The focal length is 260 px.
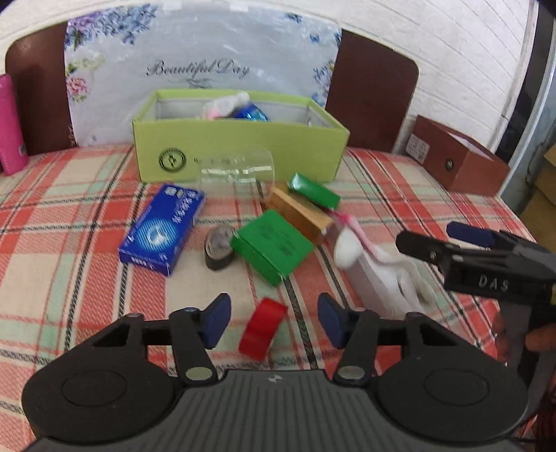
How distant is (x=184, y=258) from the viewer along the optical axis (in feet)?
0.789

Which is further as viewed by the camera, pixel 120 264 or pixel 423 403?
pixel 120 264

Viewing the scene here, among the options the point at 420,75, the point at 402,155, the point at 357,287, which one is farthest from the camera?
the point at 402,155

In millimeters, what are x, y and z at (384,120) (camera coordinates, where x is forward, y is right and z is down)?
(496, 245, -254)

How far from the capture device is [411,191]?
427 mm

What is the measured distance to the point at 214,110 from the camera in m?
0.308

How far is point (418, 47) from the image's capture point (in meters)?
0.396

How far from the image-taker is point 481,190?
499 mm

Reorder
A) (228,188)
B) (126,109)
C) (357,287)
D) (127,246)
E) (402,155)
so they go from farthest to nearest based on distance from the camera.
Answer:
1. (402,155)
2. (126,109)
3. (228,188)
4. (357,287)
5. (127,246)

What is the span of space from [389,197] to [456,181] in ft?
0.698

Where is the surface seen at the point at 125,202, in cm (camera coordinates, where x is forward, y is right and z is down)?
(27.5, -18.0, -4.0)

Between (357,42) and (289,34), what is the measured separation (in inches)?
5.28

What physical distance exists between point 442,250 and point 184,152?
288mm

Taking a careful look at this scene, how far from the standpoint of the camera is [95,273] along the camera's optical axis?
0.203m

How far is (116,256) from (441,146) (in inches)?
24.41

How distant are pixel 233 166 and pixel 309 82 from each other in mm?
264

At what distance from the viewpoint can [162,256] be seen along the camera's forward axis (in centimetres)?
21.6

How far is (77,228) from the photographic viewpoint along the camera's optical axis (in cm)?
23.2

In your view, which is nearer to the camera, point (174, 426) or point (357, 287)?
point (174, 426)

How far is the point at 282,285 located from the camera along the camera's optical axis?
0.237 metres

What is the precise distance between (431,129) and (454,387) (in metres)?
0.608

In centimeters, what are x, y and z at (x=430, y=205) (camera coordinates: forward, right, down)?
(41.1, 28.5, -5.4)

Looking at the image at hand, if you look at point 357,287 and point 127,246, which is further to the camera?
point 357,287
